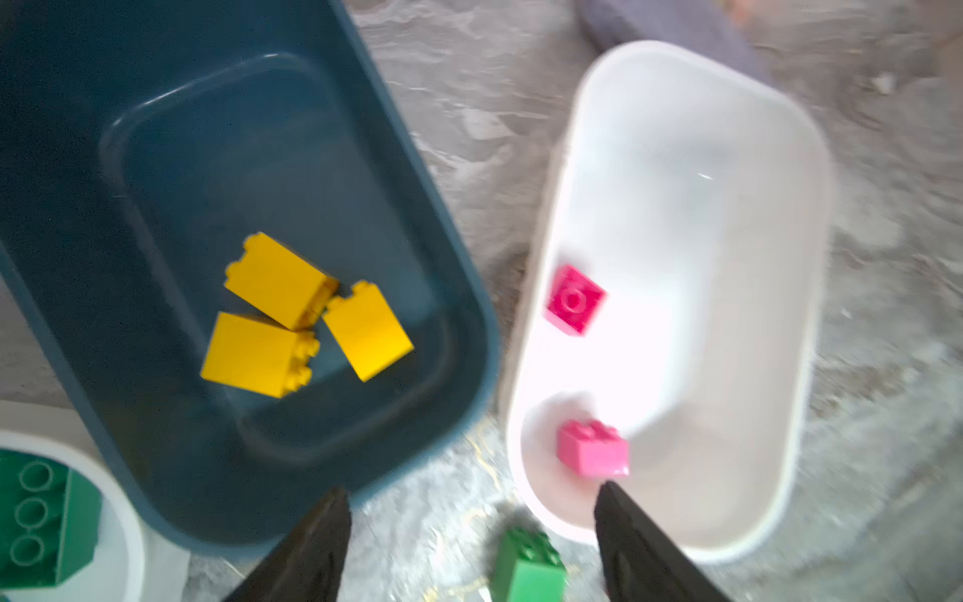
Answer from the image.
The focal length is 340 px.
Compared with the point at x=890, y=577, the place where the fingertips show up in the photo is higher.
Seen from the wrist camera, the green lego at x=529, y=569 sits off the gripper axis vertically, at 12.4 cm down.
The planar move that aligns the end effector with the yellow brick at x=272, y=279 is 9.9 cm left and 2.4 cm up.
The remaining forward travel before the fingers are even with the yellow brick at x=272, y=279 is 10.0 cm.
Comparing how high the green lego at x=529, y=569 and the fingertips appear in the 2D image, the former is lower.
